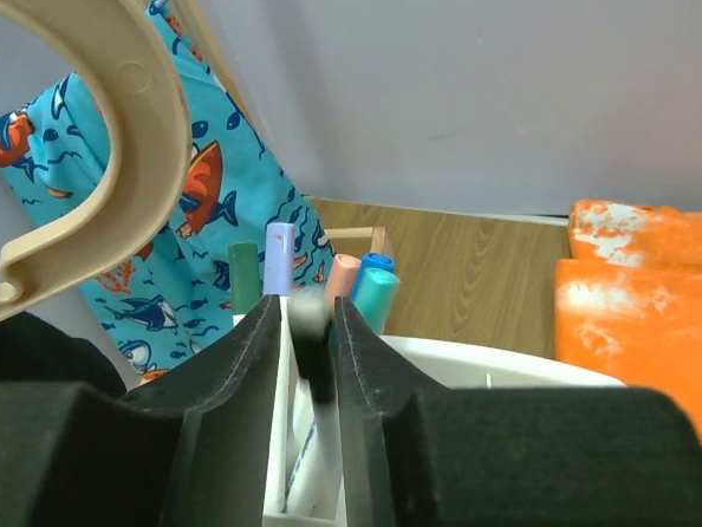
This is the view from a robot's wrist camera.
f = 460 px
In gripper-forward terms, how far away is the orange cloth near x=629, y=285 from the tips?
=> 16.3cm
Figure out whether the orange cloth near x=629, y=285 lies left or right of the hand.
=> right
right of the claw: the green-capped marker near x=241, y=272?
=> no
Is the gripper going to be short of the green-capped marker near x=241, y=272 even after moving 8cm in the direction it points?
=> no
